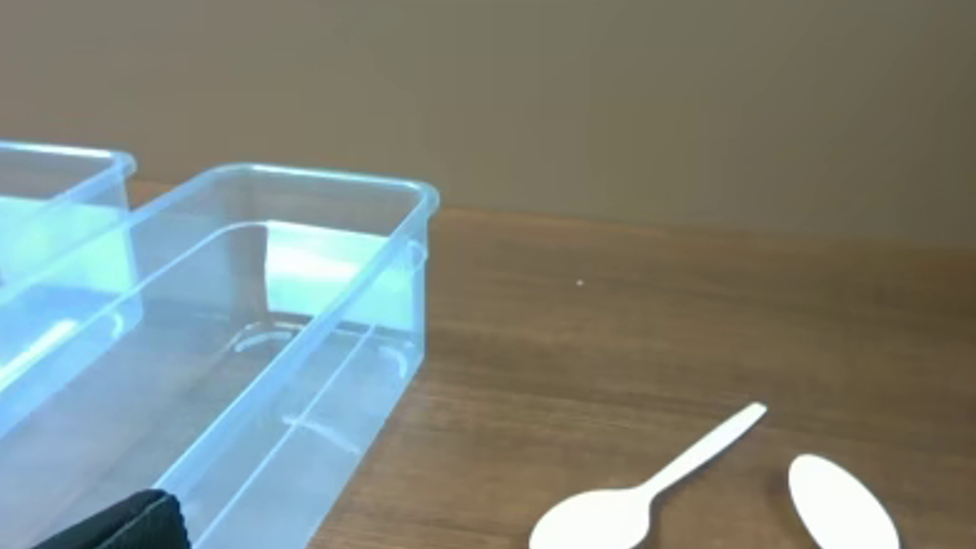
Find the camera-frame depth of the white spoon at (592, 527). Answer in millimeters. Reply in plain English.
Somewhere near 338 millimeters.

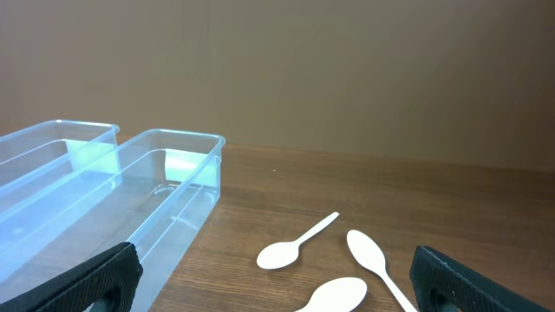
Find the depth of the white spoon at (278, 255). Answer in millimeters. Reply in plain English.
Somewhere near 338 millimeters.

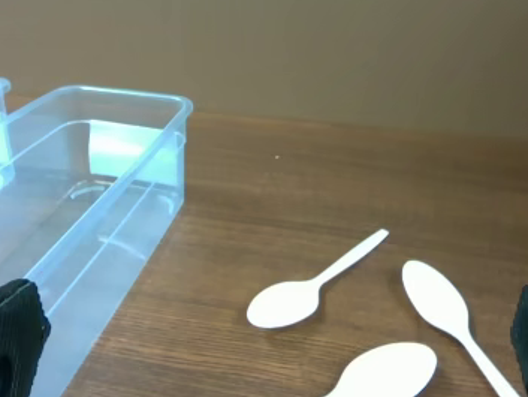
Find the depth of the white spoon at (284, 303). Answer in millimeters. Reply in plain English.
Somewhere near 338 millimeters.

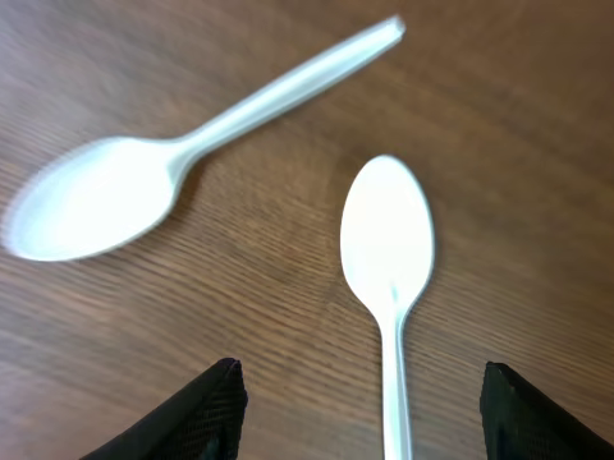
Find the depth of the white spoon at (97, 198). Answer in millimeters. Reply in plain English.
Somewhere near 153 millimeters.

